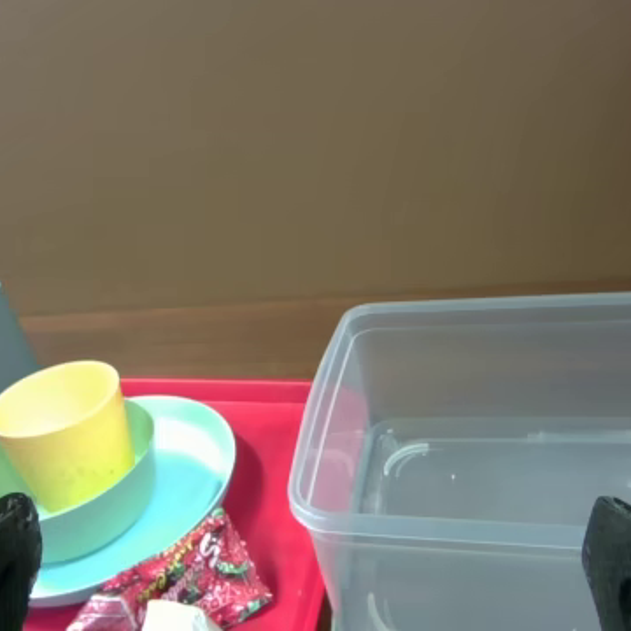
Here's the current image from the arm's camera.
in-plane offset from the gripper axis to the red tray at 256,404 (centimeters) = 4.7 to the left, then 18.5 down
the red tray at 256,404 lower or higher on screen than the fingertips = higher
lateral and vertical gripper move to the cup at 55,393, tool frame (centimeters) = 15.9 to the left, then 11.7 down
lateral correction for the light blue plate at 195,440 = left
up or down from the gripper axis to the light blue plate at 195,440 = down
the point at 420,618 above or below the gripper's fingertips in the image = below
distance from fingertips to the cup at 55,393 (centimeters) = 29.7
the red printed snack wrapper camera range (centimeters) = 29.0
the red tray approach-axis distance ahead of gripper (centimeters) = 31.3
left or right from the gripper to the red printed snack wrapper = left
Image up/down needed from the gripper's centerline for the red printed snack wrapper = down
